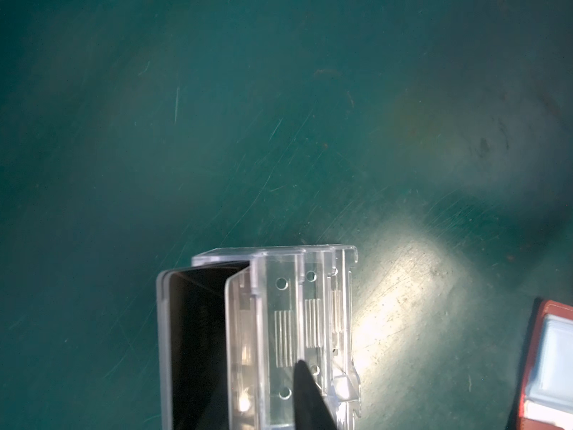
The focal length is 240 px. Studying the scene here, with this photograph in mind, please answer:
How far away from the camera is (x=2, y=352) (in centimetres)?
13.9

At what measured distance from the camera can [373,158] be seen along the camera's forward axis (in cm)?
20.3

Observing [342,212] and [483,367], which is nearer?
[342,212]

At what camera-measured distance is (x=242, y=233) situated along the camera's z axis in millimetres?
178

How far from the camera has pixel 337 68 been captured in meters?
0.199

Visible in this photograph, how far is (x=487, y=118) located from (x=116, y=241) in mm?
314

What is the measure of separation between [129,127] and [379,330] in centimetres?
23.9

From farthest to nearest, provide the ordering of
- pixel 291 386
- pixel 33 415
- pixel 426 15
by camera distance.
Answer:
pixel 426 15 → pixel 33 415 → pixel 291 386

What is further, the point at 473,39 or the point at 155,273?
the point at 473,39

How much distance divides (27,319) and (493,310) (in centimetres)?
36.3

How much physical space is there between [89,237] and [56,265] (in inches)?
1.08

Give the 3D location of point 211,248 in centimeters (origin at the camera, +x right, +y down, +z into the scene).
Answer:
(-5.6, 2.4, 17.2)

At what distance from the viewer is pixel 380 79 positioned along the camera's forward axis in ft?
0.677

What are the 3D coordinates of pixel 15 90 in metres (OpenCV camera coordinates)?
(-0.182, -0.078, 0.147)

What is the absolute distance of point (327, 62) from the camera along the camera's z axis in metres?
0.197

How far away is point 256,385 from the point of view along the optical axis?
3.98 inches

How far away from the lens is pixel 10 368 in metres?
0.140
